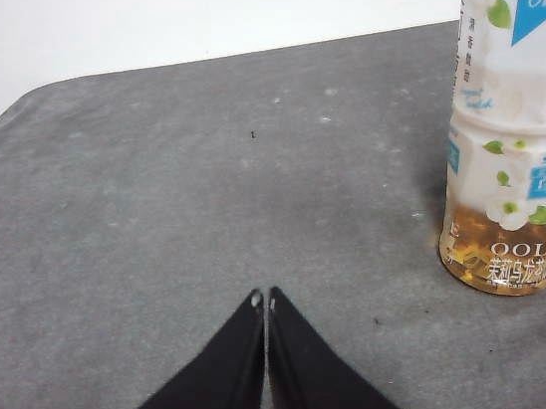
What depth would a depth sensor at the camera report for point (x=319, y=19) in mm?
Around 638 mm.
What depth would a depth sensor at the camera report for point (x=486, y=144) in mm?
Around 210 mm.
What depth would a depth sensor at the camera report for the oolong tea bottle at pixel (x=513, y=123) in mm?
Around 198 mm.
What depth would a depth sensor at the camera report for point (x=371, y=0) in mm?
Around 627 mm.
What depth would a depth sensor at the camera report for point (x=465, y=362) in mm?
Around 226 mm.
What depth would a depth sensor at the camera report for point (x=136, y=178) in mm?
Around 413 mm.
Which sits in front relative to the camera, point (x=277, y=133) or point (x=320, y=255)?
Point (x=320, y=255).
